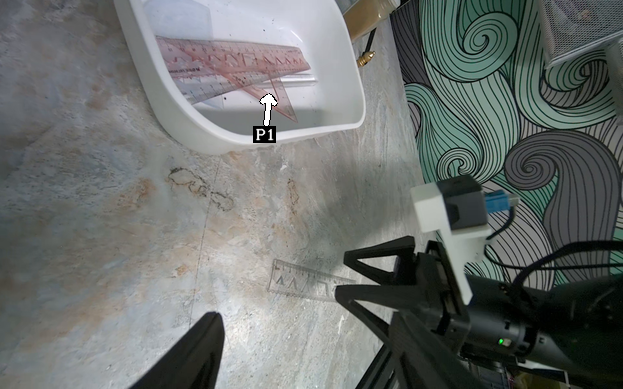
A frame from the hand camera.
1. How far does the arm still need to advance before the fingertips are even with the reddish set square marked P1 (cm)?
20.4 cm
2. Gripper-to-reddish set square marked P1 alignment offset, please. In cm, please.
left by 4.2 cm, up by 7.4 cm
